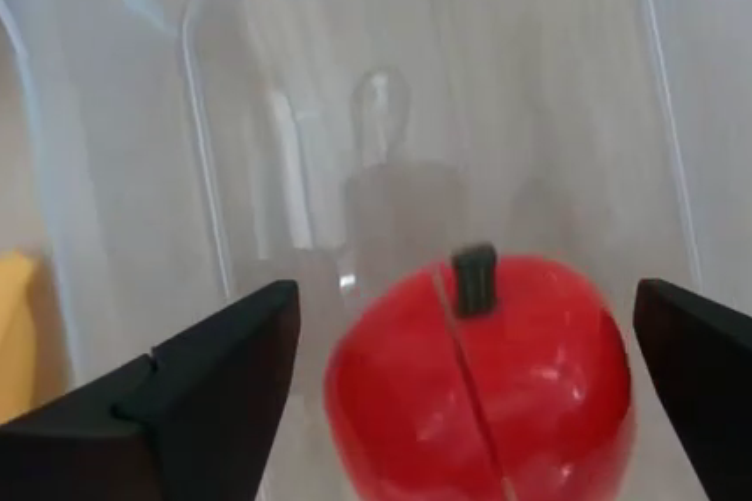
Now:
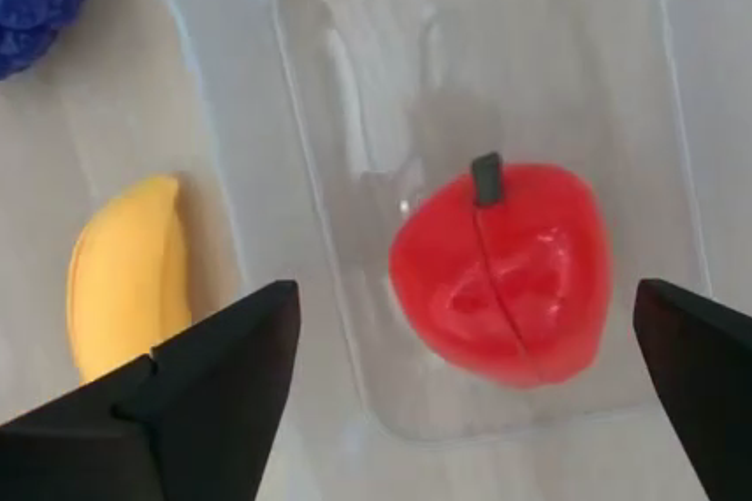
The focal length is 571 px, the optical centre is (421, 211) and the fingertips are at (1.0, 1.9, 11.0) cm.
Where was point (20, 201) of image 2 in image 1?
out of view
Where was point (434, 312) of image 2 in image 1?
[394, 460]
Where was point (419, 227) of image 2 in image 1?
[368, 335]
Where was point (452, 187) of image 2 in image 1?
[416, 284]
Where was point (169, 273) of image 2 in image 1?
[2, 380]
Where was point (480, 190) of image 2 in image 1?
[465, 294]
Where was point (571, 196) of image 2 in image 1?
[582, 304]
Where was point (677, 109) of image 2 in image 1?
[679, 191]
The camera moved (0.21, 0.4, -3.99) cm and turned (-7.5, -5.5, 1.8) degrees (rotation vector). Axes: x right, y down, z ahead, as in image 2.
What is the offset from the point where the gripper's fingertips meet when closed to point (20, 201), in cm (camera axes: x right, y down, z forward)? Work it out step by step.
Match in image 1: out of view, so can't triangulate
Depth by eye ~ 19.3 cm
Right of the camera ~ -13.7 cm
Down from the camera ~ -0.3 cm
From the fingertips = (right, down, depth) - fingertips = (-13.7, -0.3, 19.3) - (1.0, 1.9, 11.0) = (-14.7, -2.2, 8.3) cm
Between the fingers? no
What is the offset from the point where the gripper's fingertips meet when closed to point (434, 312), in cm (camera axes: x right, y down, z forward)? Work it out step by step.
Match in image 1: (394, 460)
Lens distortion: small
With the camera's turn undone = (394, 460) rotated by (7.5, 5.5, -1.8) degrees = (455, 375)
Shift in y = 375 - 312 = 63 px
Pixels from centre = 375 - 211 = 164 px
Depth = (focal length * move down - pixels from centre * move ahead) / shift = (571 * 0.4 - 164 * (-3.99)) / 63 = (228.4 - (-654.36)) / 63 = 882.76 / 63 = 14.0 cm
Right of the camera = (x - centre x) * depth / focal length = (434 - 421) * 14.0 / 571 = 0.3 cm
Down from the camera = (y - centre y) * depth / focal length = (312 - 211) * 14.0 / 571 = 2.5 cm
From the fingertips = (right, down, depth) - fingertips = (0.3, 2.5, 14.0) - (1.0, 1.9, 11.0) = (-0.7, 0.6, 3.0) cm
Between the fingers? no
